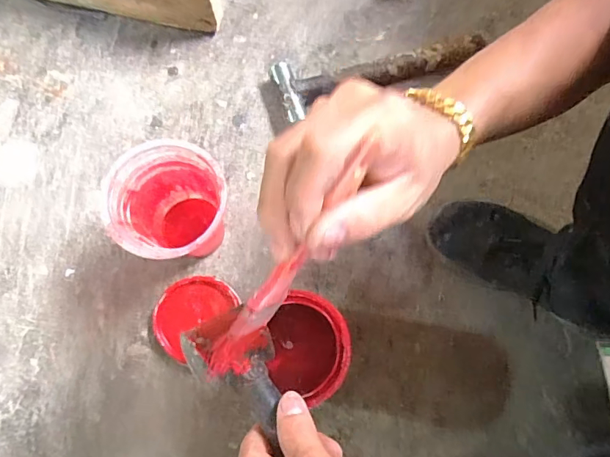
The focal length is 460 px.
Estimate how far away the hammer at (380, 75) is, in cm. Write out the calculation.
Edges: (283, 104), (485, 37)
True size across the view: about 27.9 cm
Size in the image = sqrt((485 - 283)^2 + (104 - 37)^2) = 213 px
Distance from the camera = focal length * true size / size in the image = 460 * 27.9 / 213 = 60.3 cm
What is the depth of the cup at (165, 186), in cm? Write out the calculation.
Edges: (100, 198), (227, 198)
True size across the view: about 13.5 cm
Size in the image = 227 - 100 = 127 px
Distance from the camera = focal length * true size / size in the image = 460 * 13.5 / 127 = 48.9 cm
